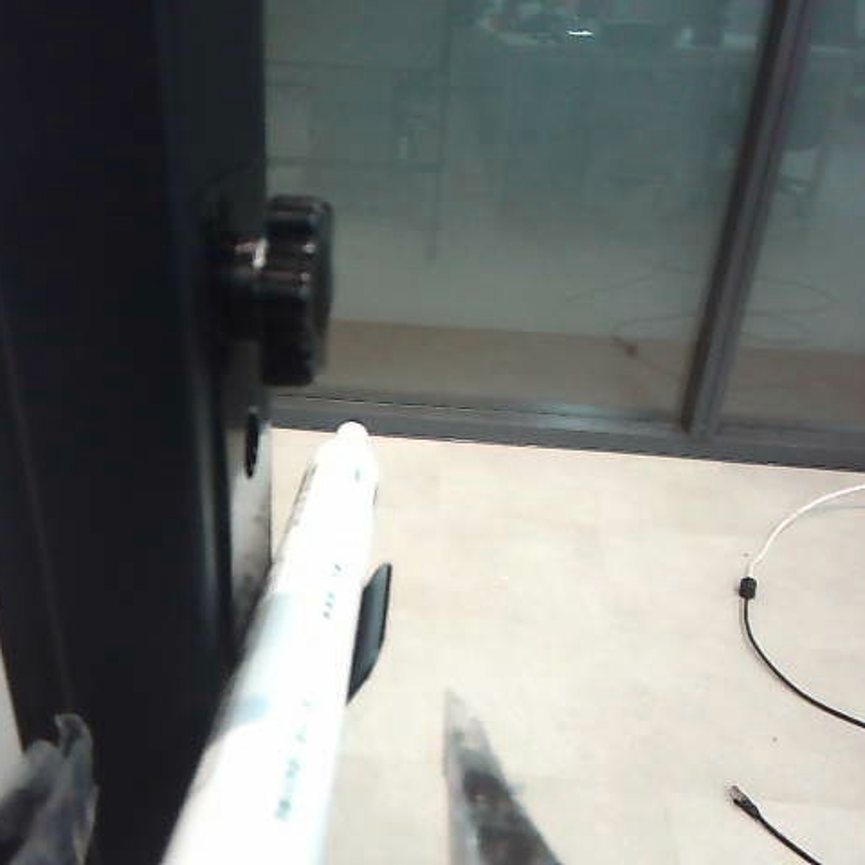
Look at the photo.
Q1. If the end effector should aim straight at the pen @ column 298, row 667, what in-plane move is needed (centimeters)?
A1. Right: 0.3 cm; up: 0.4 cm

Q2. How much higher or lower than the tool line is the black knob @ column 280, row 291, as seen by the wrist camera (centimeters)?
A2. Up: 4.9 cm

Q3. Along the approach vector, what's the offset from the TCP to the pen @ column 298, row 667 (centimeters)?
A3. Approximately 0.9 cm

